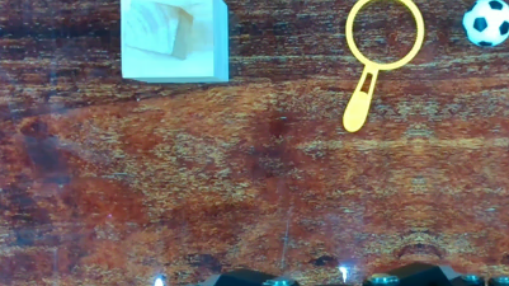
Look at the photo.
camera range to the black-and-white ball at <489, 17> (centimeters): 39.6
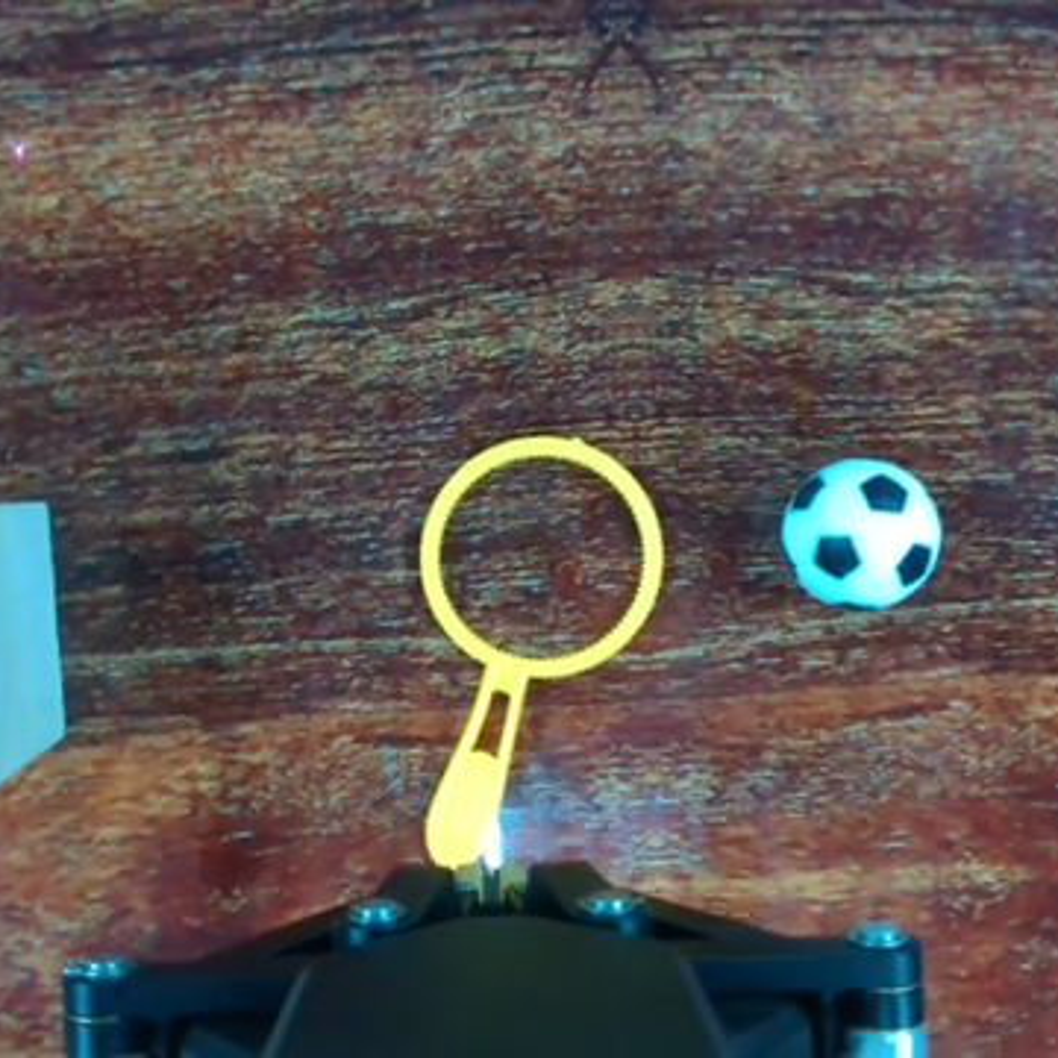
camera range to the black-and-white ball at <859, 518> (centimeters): 28.8
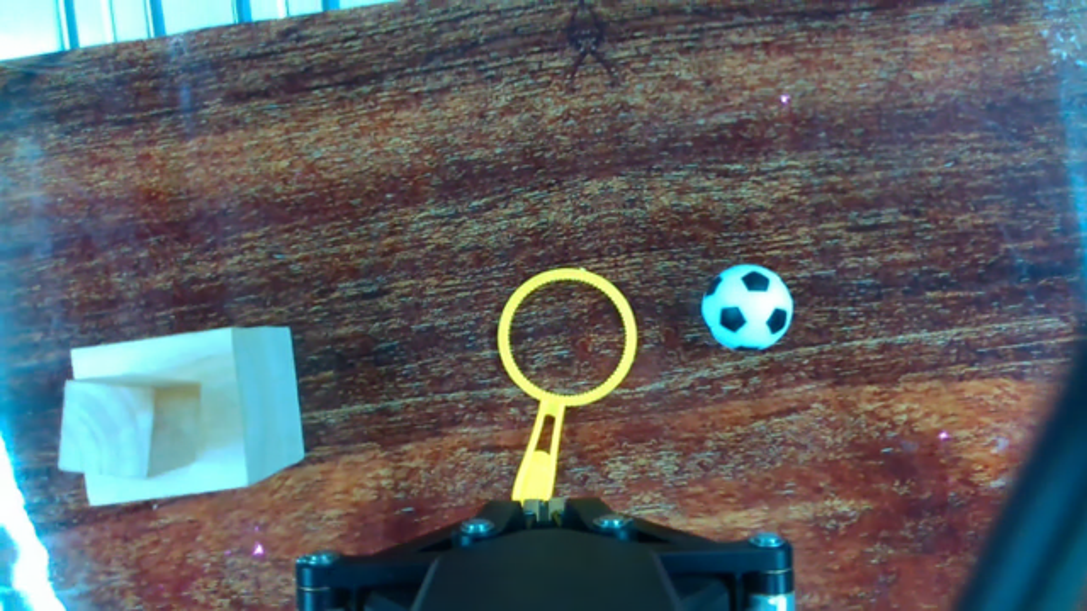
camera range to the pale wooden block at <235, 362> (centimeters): 27.2
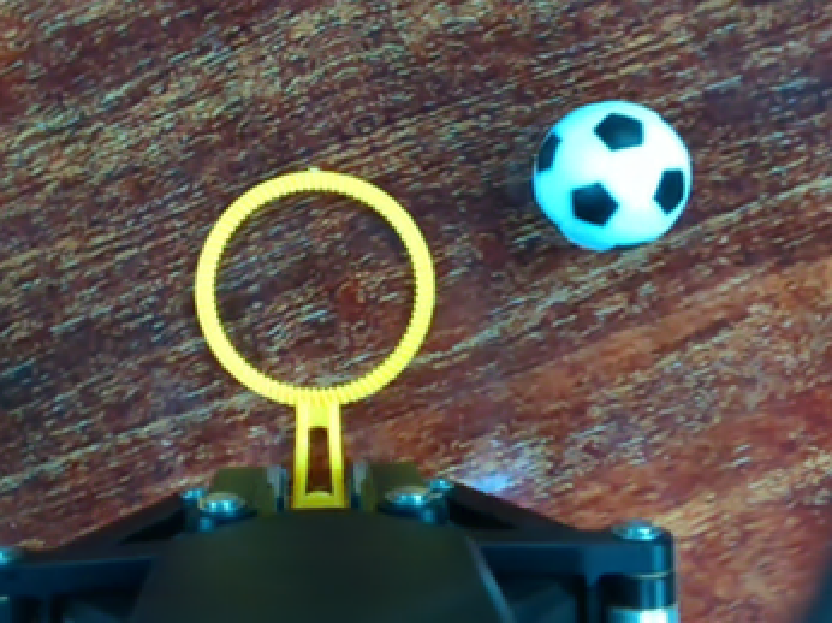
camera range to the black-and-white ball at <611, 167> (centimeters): 23.4
